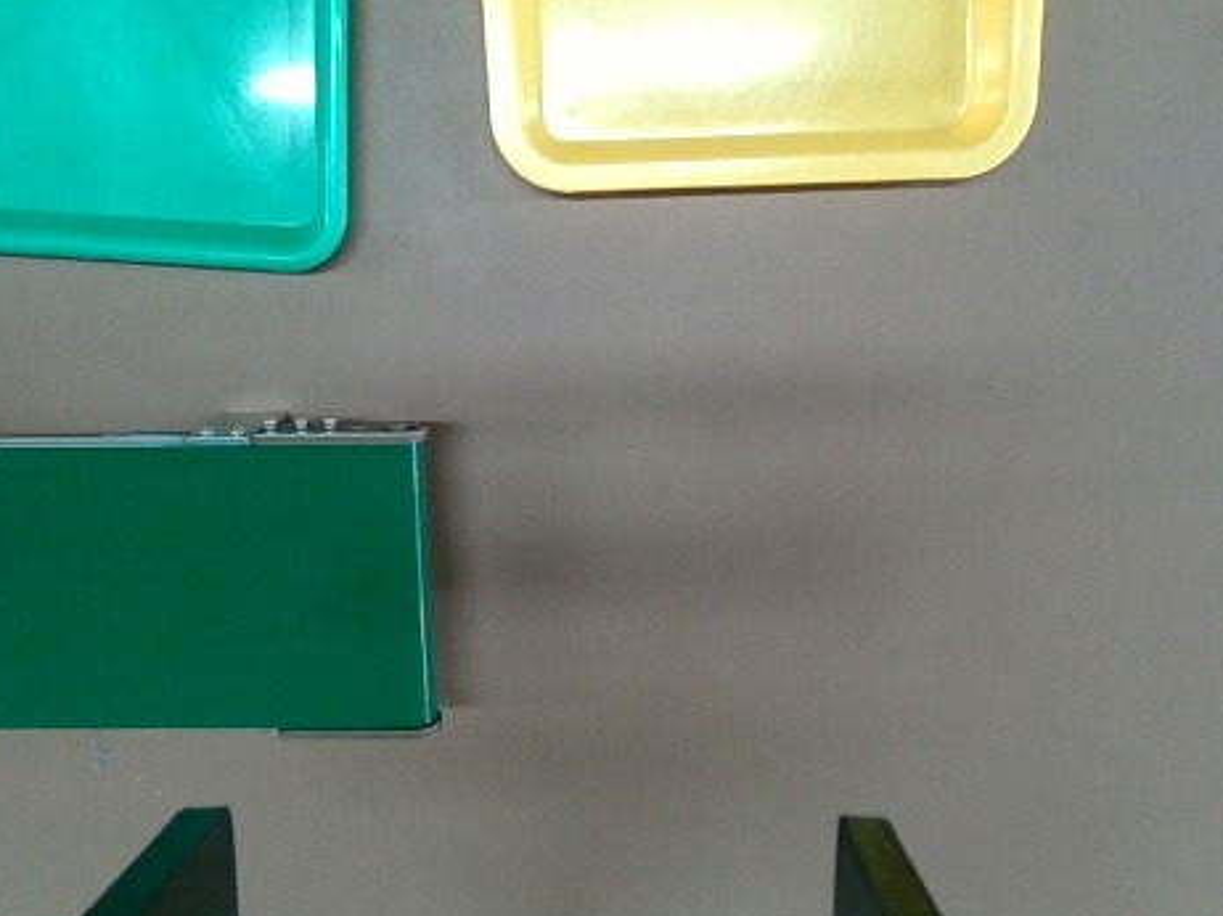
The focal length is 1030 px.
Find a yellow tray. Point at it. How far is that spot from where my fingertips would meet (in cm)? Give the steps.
Where the fingertips would meet: pixel (545, 840), depth ≈ 16.4 cm
Yellow tray: pixel (726, 6), depth ≈ 50.5 cm
Forward = object depth - fingertip depth = 50.5 - 16.4 = 34.1 cm
Right of the fingertips ≈ 6.7 cm
Down from the fingertips ≈ -28.8 cm
Distance = √(forward² + right² + down²) = √(34.1² + 6.7² + (-28.8)²) = 45.1 cm
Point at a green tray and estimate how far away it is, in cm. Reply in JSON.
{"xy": [86, 25], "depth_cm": 50.5}
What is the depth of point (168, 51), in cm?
50.9
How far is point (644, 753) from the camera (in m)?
0.604
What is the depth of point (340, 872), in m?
0.624
